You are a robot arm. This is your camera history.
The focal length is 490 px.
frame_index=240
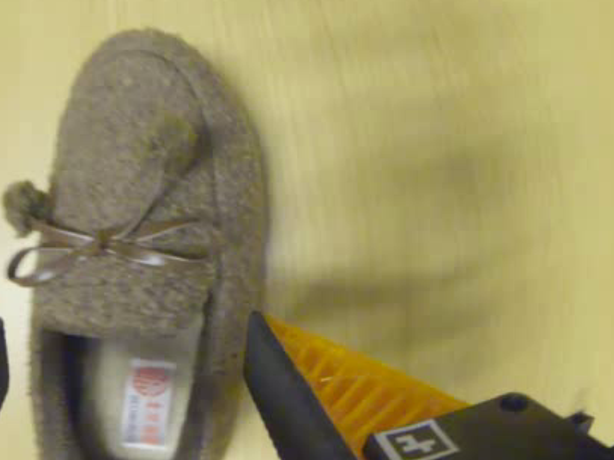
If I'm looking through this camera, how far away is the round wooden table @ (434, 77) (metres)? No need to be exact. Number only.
0.25

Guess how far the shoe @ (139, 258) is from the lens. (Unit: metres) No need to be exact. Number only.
0.15

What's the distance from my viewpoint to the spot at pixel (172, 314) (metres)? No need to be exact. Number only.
0.16

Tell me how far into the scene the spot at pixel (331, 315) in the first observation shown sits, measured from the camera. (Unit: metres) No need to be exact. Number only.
0.24

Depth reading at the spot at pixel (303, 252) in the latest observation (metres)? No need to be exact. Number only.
0.24

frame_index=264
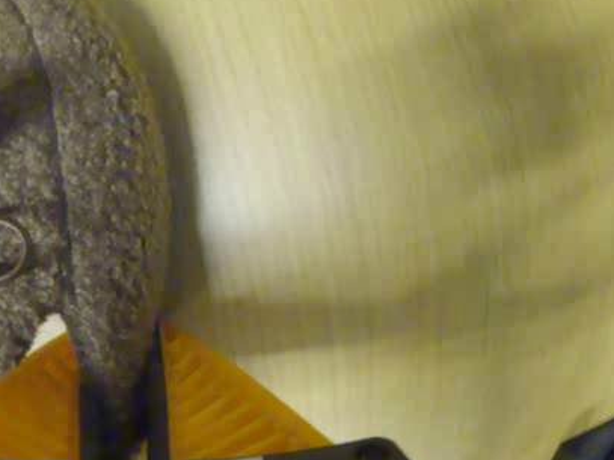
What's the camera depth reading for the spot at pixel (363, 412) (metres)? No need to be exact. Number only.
0.18

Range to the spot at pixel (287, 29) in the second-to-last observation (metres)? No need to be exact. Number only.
0.24

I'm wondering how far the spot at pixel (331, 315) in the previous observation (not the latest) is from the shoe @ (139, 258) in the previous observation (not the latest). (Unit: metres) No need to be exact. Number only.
0.11

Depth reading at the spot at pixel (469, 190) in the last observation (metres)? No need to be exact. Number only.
0.16

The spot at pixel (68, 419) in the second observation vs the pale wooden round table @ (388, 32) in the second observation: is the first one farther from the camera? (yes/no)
No.

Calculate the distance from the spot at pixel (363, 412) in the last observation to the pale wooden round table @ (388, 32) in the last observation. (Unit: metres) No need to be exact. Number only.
0.15

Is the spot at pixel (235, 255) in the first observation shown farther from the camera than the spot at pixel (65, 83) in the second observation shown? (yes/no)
Yes.

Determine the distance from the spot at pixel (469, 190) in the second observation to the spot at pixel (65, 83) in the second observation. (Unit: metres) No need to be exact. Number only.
0.13

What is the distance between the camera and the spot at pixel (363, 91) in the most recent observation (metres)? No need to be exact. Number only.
0.16

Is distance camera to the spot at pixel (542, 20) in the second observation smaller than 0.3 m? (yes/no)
Yes.

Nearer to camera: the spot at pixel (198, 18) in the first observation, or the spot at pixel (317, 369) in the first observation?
spot at pixel (317, 369) in the first observation

